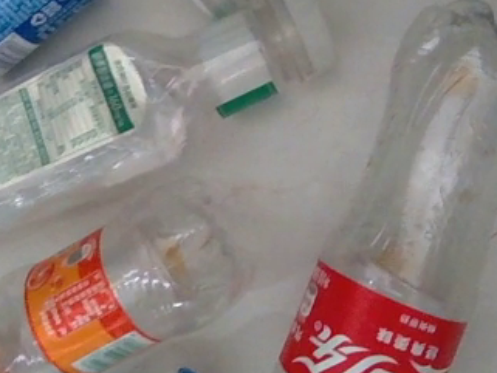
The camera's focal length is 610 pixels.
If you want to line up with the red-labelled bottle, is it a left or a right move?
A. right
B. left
A
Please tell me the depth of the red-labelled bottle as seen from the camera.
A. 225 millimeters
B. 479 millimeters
A
